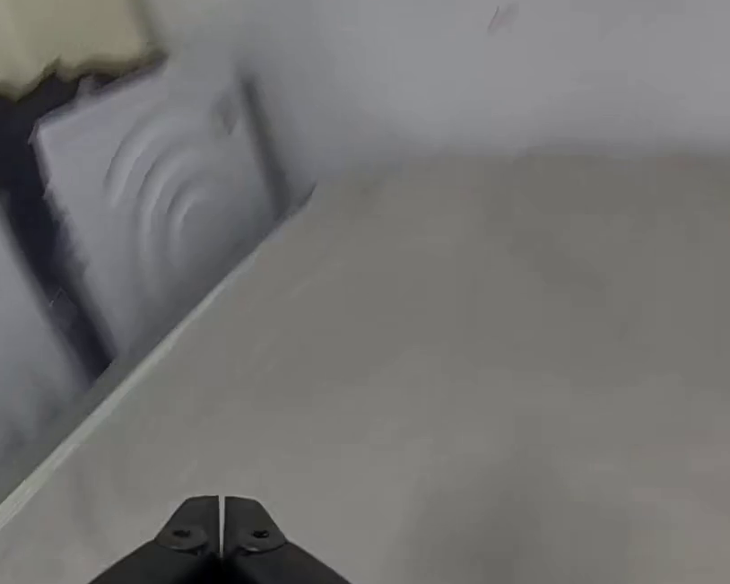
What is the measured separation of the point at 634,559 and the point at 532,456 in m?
0.130

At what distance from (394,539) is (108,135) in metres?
0.775

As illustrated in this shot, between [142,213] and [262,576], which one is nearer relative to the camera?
[262,576]

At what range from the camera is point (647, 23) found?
820 millimetres

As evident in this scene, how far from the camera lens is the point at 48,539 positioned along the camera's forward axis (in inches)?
15.77

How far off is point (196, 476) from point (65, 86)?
32.01 inches

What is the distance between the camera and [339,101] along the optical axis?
3.823ft

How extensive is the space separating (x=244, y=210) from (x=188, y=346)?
22.80 inches

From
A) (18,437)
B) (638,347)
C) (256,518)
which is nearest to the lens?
(256,518)

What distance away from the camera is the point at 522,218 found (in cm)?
78.5

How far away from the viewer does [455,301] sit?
635 millimetres

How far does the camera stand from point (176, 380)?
1.966 ft

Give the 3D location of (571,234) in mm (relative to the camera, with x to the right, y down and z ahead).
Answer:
(305, -79, 719)

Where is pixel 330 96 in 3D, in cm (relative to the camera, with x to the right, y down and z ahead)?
(-6.7, -46.4, 116.3)

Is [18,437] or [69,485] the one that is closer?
[69,485]

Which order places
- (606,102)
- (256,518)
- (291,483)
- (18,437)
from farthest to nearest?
(606,102) → (18,437) → (291,483) → (256,518)

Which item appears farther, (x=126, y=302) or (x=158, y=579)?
(x=126, y=302)

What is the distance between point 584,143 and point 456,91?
0.290 m

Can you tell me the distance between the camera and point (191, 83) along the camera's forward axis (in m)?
0.976

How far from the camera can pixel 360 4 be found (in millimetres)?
1012

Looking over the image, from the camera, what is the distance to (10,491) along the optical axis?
464mm

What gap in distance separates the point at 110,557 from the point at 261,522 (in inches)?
15.88

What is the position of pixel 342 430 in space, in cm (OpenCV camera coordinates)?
(-1.9, 13.5, 49.2)
